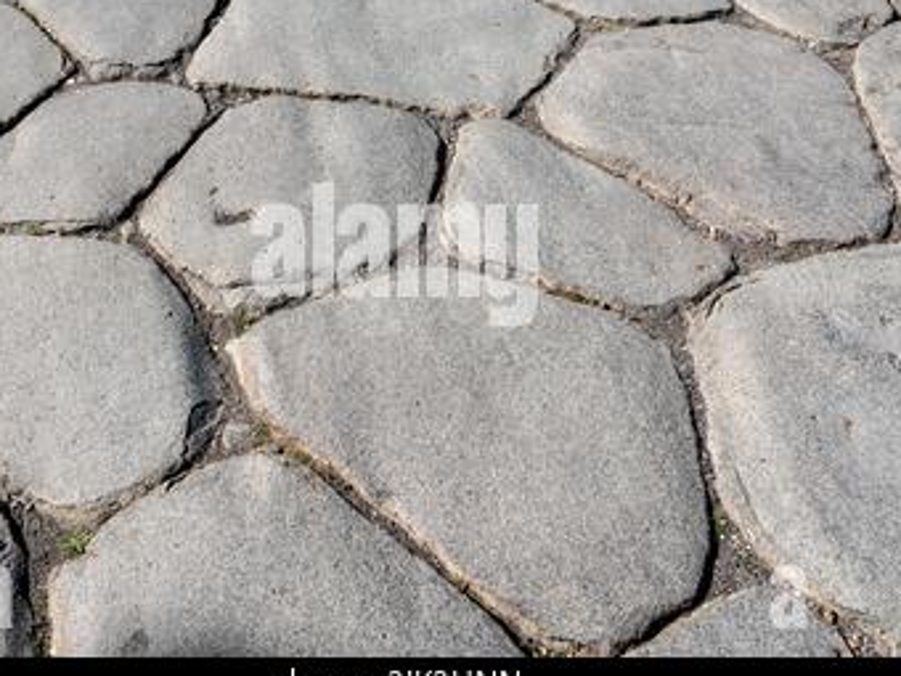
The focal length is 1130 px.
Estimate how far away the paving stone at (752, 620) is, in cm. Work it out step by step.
Edge pixels: (625, 654), (850, 652)
Physical size: about 25.4 cm
Apparent size = sqrt((850 - 625)^2 + (654 - 652)^2) = 225 px
Distance = focal length * physical size / apparent size = 1130 * 25.4 / 225 = 127.6 cm
